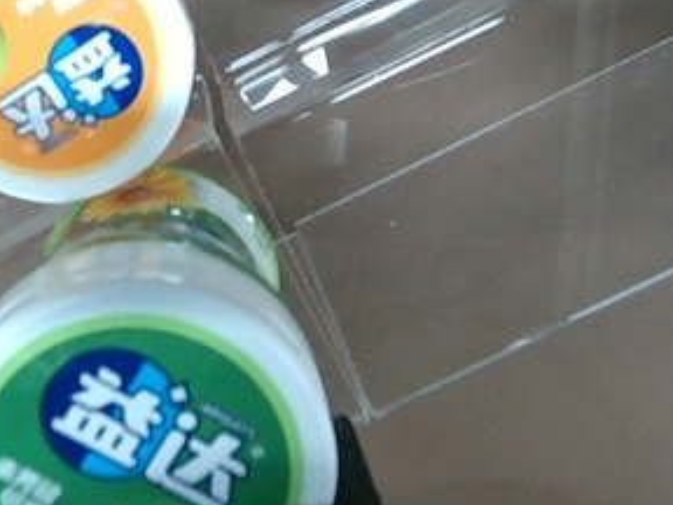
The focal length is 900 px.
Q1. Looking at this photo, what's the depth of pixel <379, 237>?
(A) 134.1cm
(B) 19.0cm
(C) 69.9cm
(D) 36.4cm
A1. (D)

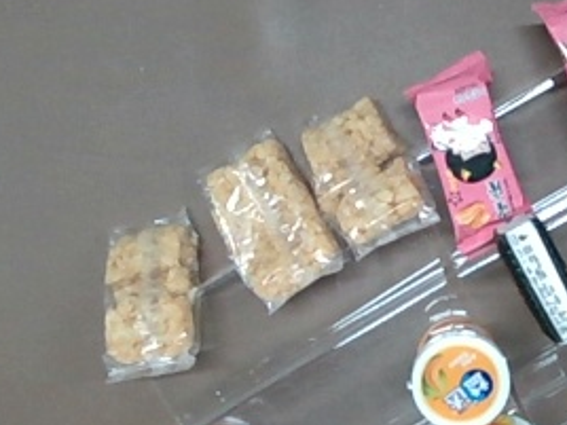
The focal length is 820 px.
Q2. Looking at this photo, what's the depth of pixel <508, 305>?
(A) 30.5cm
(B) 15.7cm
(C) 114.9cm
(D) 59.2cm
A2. (D)

